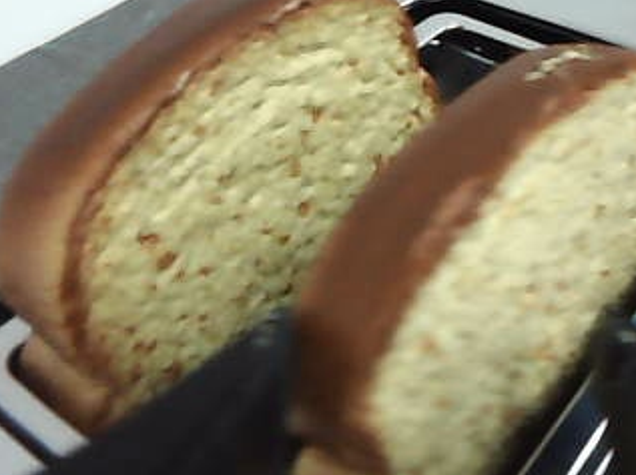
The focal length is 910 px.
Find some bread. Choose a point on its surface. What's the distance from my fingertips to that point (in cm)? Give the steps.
Where the fingertips would meet: pixel (443, 338), depth ≈ 13.3 cm
Bread: pixel (169, 213), depth ≈ 16.9 cm
Ahead = object depth − fingertip depth = 16.9 − 13.3 = 3.6 cm
Right of the fingertips ≈ -5.1 cm
Down from the fingertips ≈ -1.6 cm
Straight-line distance = √(ahead² + right² + down²) = √(3.6² + (-5.1)² + (-1.6)²) = 6.4 cm
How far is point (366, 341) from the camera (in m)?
0.126
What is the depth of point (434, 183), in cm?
13.5
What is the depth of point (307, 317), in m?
0.131
